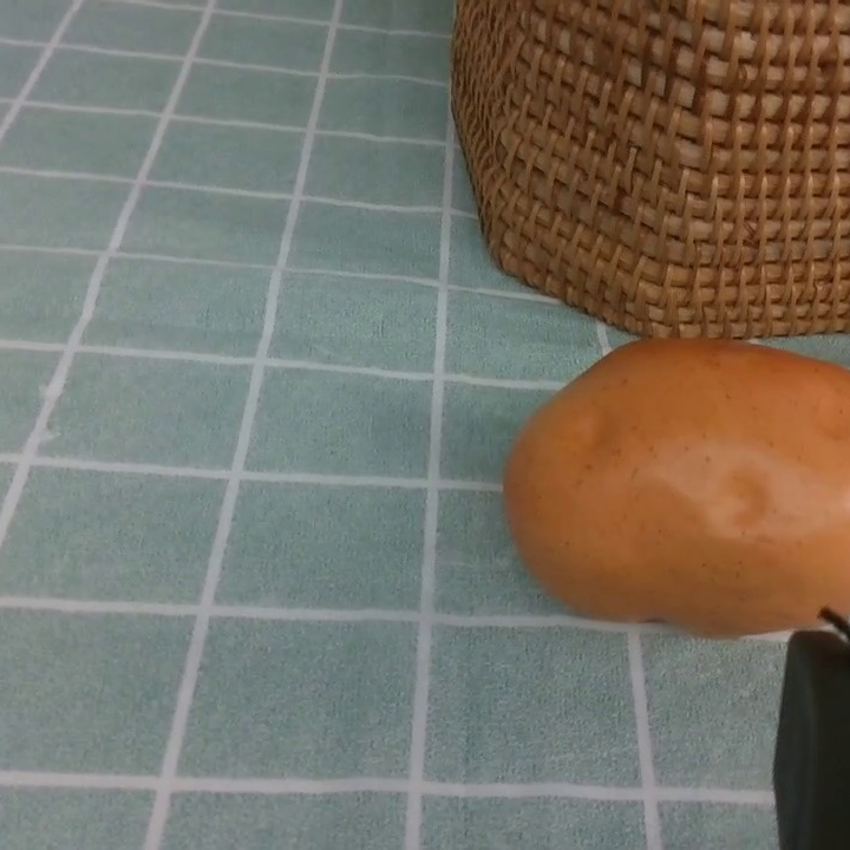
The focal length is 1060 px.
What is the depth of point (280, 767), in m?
0.21
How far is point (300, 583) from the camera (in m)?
0.25
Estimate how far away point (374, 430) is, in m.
0.28
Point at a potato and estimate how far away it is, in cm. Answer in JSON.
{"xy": [721, 484], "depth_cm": 20.6}
